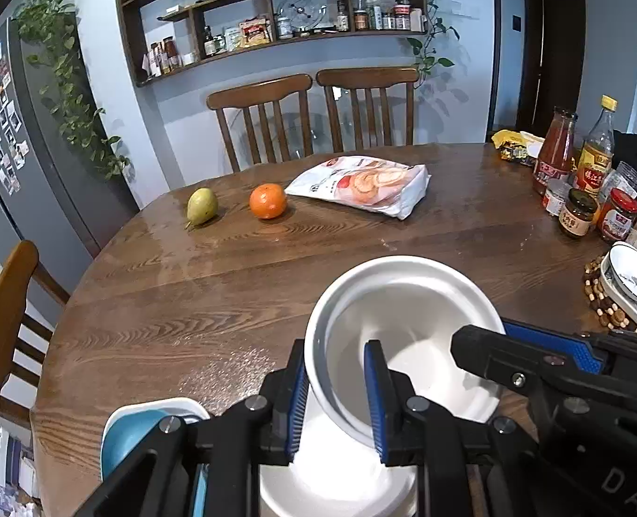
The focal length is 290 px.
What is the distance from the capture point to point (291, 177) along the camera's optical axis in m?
0.566

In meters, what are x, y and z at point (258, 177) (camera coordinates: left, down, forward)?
(0.131, -0.176, 0.596)

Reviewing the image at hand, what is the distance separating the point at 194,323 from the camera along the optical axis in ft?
1.089

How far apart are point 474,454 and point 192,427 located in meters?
0.082

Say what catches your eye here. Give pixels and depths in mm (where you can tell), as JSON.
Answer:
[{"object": "snack bag", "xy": [364, 186], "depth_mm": 414}, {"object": "wooden table", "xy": [200, 307], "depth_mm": 350}, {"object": "pear", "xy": [201, 205], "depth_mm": 465}, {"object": "large white bowl", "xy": [407, 326], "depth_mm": 142}, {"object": "blue bowl", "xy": [137, 435]}, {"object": "white plate", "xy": [336, 490], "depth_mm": 176}]

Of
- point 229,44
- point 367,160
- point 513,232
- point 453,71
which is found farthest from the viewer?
point 453,71

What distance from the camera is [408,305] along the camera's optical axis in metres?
0.137

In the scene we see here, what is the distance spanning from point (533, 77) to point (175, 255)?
12.436ft

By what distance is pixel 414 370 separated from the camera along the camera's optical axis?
0.440 ft

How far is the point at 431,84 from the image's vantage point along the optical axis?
1.197m

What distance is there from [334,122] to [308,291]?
1.002 metres

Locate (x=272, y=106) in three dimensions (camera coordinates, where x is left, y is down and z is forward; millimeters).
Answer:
(213, -667, 1127)

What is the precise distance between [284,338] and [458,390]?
0.714 ft

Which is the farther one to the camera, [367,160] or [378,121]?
[378,121]

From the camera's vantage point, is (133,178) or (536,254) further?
(133,178)

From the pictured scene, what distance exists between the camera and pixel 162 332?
0.328m

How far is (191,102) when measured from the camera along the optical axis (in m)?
1.173

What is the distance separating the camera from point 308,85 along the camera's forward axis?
102.4 centimetres
